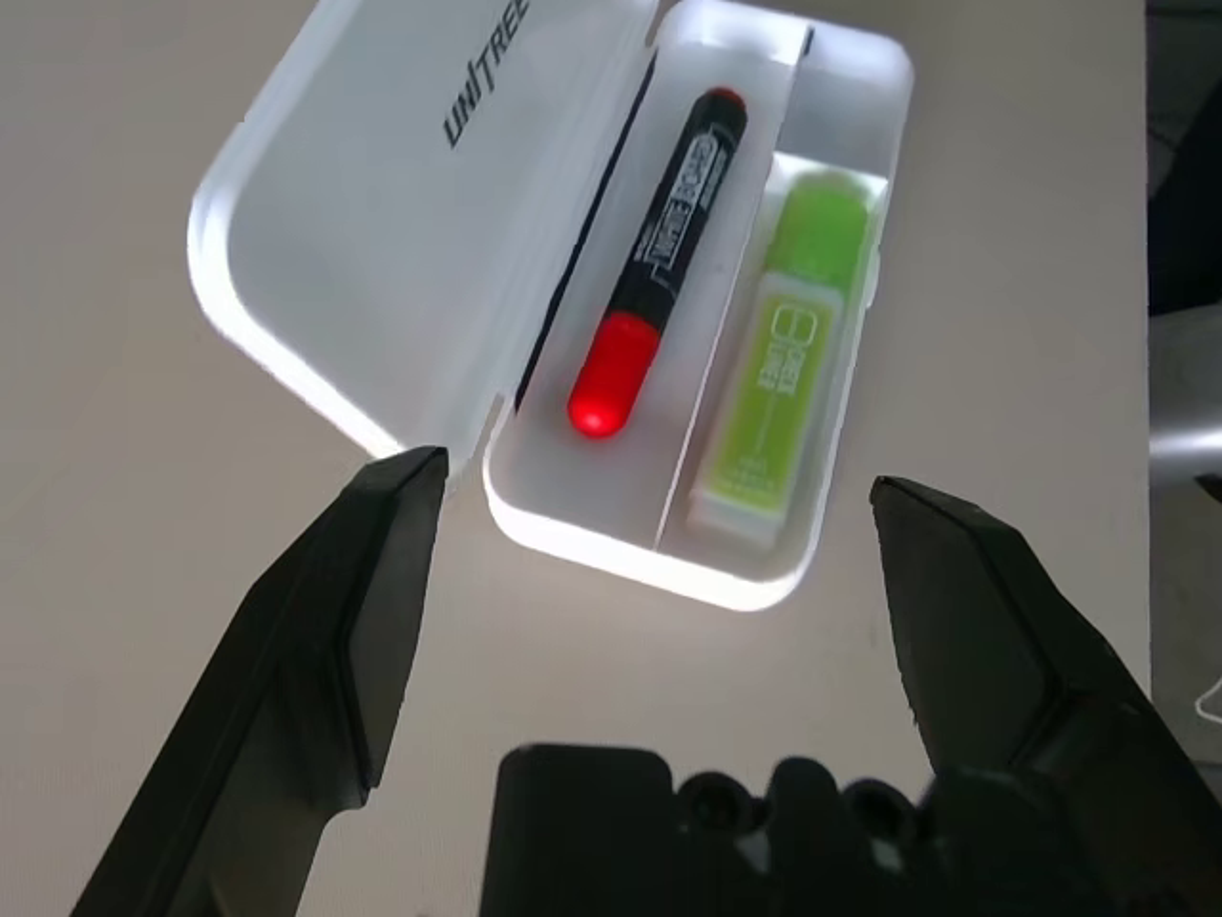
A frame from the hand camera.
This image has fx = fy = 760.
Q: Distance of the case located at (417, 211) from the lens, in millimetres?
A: 167 mm from the camera.
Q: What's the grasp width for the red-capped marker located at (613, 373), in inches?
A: About 0.6 in across.
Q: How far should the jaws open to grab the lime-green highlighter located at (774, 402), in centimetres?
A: Probably around 2.4 cm.
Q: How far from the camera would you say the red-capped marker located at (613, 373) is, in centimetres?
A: The camera is 19.9 cm from the red-capped marker located at (613, 373).
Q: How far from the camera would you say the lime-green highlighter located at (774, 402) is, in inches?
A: 7.8 in or so.
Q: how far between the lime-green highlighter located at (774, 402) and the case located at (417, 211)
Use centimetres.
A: They're about 10.0 cm apart.
